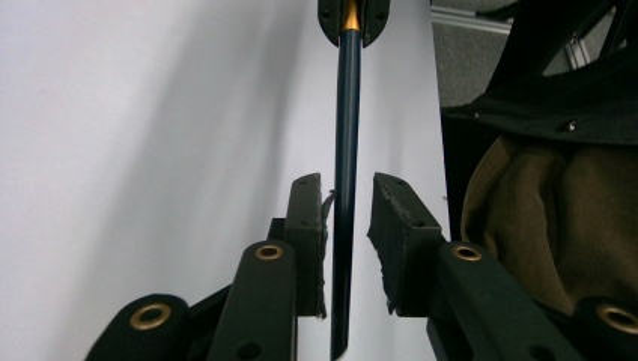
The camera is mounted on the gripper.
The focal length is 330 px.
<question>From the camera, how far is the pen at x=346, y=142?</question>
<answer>Somewhere near 9.4 centimetres.</answer>
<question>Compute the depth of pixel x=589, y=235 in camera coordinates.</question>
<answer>The camera is 24.6 centimetres from pixel x=589, y=235.</answer>
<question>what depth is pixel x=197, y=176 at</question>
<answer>19.5 centimetres or so.</answer>
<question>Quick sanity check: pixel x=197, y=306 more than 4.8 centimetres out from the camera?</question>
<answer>yes</answer>
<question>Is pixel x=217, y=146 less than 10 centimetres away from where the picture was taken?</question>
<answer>no</answer>
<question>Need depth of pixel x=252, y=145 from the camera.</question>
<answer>Close to 20.8 centimetres.</answer>
